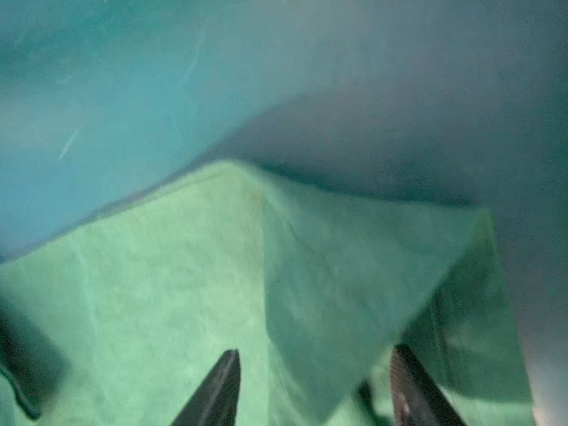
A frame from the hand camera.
<question>Tell me the distance between the camera and the spot at 168,281. Tell me briefly.</question>
<answer>Depth: 146mm.</answer>
<question>Given the spot at 248,129 and the spot at 527,250, return the one closer to the camera. Tell me briefly.</question>
<answer>Going with the spot at 527,250.</answer>
<question>Quick one: depth of the spot at 514,201? Tell me briefly.</question>
<answer>About 82mm.</answer>
<question>Tell me the distance between the camera and the spot at 489,403. Tell me briefly.</question>
<answer>90mm or so.</answer>
<question>quick q: the spot at 470,16 under 160mm from the cam? (Y/N)</question>
<answer>Y</answer>
<question>From where this photo was taken, how far away is the spot at 498,269? Tell me briefly.</question>
<answer>The spot at 498,269 sits about 85mm away.</answer>
